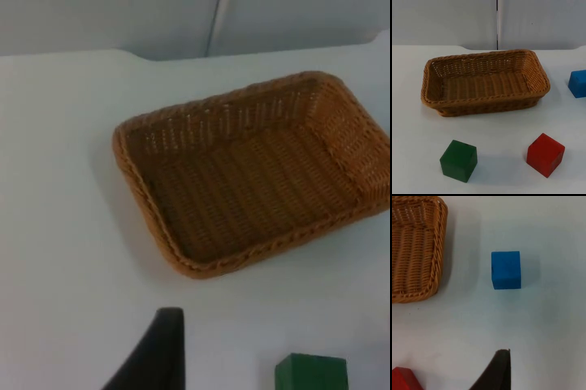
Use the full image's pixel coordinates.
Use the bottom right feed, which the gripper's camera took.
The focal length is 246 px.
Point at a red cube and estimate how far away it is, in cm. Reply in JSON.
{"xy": [404, 379], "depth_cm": 35.5}
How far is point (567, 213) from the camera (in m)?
0.50
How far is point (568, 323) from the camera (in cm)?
42.7
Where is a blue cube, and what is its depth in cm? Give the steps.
Pixel: (506, 269)
Opposite edges: (505, 251), (506, 288)
Size in pixels = sqrt((506 - 505)**2 + (288 - 251)**2) = 37 px
Actual size ~ 6.6 cm
Depth = focal length * actual size / size in pixels = 246 * 6.6 / 37 = 43.9 cm
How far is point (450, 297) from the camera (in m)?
0.44
